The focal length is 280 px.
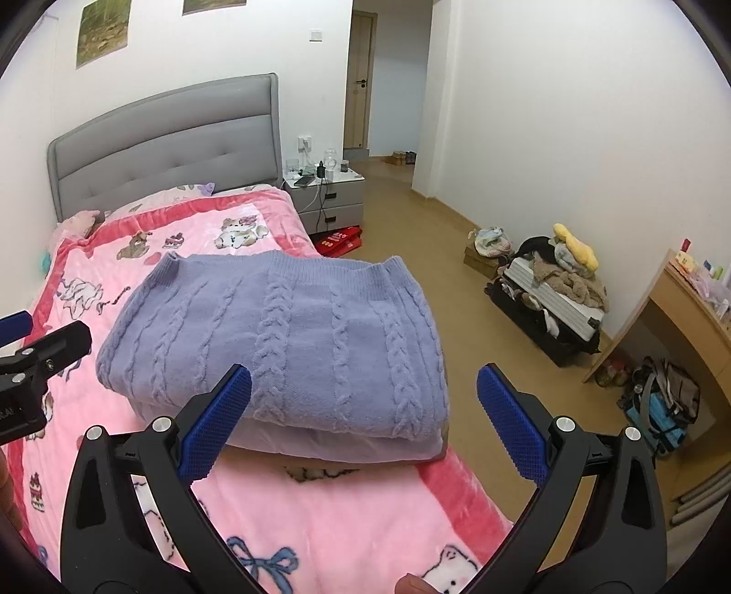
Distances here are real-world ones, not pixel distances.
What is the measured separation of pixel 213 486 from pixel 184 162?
1531 millimetres

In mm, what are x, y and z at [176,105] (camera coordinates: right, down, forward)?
(-1042, -1025, 1046)

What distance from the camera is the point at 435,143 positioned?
2.075m

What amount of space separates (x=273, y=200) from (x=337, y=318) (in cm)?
104.9

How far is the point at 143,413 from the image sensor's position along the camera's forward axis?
1.006 feet

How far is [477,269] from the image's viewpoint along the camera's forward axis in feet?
5.510

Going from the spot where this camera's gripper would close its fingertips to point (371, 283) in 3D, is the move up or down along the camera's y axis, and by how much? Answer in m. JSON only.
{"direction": "up", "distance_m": 0.046}

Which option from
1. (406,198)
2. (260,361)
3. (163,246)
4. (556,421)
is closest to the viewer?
(556,421)

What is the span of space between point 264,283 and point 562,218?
168.5 centimetres

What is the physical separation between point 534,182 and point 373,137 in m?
2.339

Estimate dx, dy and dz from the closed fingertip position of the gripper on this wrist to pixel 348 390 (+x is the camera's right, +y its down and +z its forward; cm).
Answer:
(-1.9, 7.1, 16.1)

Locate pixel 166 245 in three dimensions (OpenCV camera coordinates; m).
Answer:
(-0.750, -0.169, 0.866)

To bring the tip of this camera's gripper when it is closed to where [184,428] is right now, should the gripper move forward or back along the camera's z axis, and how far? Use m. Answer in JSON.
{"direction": "back", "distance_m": 0.062}

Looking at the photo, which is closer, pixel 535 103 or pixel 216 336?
pixel 216 336

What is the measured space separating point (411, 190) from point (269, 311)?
254.6cm

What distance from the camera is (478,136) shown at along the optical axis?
5.682 feet

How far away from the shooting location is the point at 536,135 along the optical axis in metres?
1.299

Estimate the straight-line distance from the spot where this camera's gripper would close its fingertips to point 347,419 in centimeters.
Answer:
18.0

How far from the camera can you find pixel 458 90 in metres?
1.715

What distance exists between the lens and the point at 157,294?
0.389 metres

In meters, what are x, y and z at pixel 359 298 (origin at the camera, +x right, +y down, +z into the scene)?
(-0.008, 0.012, 0.401)

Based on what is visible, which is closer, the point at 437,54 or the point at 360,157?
the point at 437,54

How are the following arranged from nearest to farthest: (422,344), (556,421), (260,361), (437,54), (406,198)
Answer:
(556,421), (260,361), (422,344), (437,54), (406,198)

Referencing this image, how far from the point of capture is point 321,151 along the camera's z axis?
1739mm

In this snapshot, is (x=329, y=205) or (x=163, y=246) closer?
(x=163, y=246)

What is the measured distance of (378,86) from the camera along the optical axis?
9.049ft

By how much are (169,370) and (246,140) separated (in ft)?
4.839
